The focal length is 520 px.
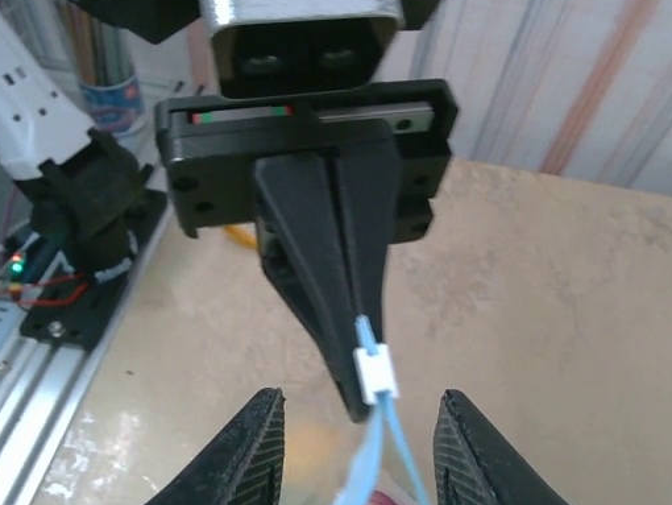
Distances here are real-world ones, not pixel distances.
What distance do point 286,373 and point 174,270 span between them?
16.4 centimetres

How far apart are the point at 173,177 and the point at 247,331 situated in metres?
0.37

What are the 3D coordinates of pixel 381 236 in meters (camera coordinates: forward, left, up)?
(0.154, -0.014, 0.005)

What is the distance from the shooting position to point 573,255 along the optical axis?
1.978 feet

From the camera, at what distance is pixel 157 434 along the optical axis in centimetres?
44.1

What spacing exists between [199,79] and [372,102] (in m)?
0.63

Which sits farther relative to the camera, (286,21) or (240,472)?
(286,21)

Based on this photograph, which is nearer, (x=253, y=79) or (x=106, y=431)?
(x=253, y=79)

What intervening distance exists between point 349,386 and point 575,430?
1.346 ft

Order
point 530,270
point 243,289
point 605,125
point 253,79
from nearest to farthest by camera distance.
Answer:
point 253,79, point 243,289, point 530,270, point 605,125

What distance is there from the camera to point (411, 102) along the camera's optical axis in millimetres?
180

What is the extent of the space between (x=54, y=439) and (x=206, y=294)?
176mm

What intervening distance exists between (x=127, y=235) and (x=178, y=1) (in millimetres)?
337

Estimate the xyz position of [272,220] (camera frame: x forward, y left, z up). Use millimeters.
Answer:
(159, 19, 10)

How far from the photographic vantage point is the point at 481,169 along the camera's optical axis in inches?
26.90

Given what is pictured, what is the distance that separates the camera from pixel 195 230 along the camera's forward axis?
0.623 feet

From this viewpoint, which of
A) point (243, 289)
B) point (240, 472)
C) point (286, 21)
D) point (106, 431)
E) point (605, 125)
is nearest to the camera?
point (240, 472)

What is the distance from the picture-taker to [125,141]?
65.6 centimetres

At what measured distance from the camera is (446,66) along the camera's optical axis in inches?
25.93

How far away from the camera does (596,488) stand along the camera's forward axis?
0.44 meters

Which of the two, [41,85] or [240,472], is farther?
[41,85]

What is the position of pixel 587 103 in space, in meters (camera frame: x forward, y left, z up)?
(0.663, -0.331, 0.196)

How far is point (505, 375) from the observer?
1.638ft
